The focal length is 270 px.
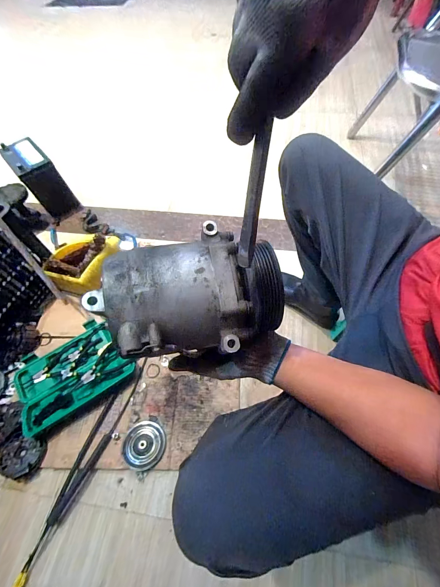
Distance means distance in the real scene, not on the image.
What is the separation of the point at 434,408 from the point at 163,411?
65.5cm

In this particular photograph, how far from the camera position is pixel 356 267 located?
0.484 meters

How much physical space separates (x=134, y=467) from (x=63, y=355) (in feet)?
1.294

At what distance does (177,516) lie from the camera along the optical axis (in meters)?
0.281

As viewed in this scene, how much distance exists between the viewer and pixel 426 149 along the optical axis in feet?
4.060

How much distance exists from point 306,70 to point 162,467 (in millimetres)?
812

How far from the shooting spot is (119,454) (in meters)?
0.723

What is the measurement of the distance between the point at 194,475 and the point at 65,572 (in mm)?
651

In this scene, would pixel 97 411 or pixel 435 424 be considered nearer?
pixel 435 424

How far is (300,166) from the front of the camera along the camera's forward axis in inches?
20.48

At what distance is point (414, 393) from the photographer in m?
0.285

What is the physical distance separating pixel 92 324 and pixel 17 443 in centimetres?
34.8

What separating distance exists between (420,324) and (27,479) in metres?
0.964

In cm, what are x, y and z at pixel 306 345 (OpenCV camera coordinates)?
(27.0, 16.0, 81.9)

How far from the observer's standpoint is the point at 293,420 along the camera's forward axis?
32.5cm

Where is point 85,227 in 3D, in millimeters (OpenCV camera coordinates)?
(-544, -270, 1177)

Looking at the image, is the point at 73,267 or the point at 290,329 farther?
the point at 73,267

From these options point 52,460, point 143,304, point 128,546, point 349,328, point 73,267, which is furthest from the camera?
point 73,267

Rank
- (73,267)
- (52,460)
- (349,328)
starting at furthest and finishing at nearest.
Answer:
(73,267) > (52,460) > (349,328)

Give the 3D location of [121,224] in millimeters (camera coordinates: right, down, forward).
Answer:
(-398, -285, 1170)

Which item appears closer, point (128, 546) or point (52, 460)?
point (128, 546)

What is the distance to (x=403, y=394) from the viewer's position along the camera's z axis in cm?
28.5

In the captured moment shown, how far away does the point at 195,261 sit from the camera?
10.85 inches
